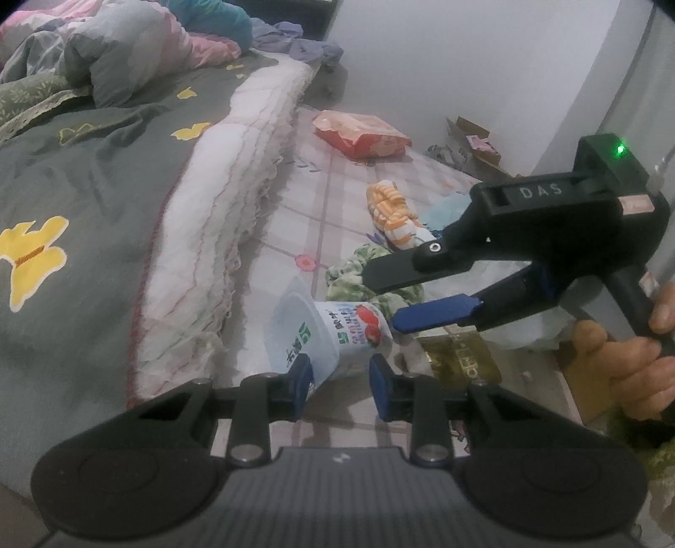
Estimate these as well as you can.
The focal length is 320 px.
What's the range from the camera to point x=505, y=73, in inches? 60.4 inches
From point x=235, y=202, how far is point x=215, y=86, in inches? 17.6 inches
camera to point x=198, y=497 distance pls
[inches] 1.7 inches
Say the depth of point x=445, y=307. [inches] 8.7 inches
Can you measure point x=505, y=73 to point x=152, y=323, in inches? 92.0 inches
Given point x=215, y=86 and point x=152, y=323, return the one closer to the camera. point x=152, y=323
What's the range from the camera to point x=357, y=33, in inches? 58.5 inches
